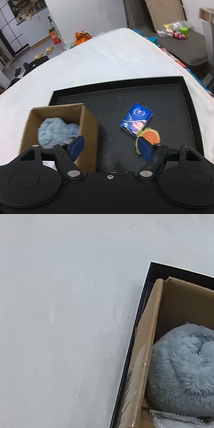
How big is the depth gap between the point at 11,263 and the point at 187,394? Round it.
roughly 7 in
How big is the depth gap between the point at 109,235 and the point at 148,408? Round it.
roughly 7 in
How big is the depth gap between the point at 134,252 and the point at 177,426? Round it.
roughly 8 in
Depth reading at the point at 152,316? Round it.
roughly 7 in
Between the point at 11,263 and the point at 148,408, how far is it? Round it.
roughly 10 in
